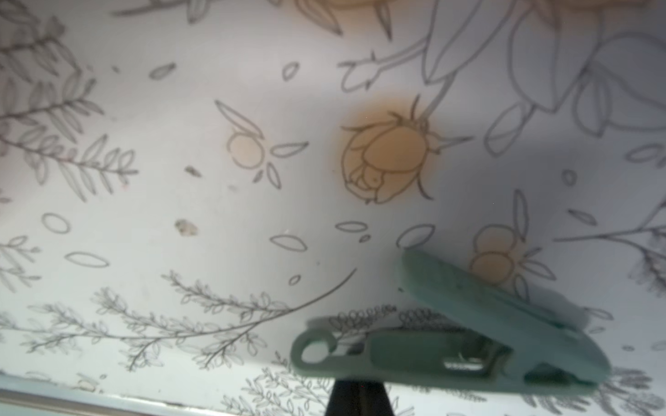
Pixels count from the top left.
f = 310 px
From the lens, the mint-green clothespin seen at <471, 300> is about 0.075 metres away.
Straight-line distance, point <43, 288> to the floral tabletop seen at <197, 136>: 0.070 metres.
Measured from the camera, point <43, 288> is 0.095 metres away.
The estimated depth of point <118, 81> from the camera is 0.064 metres.
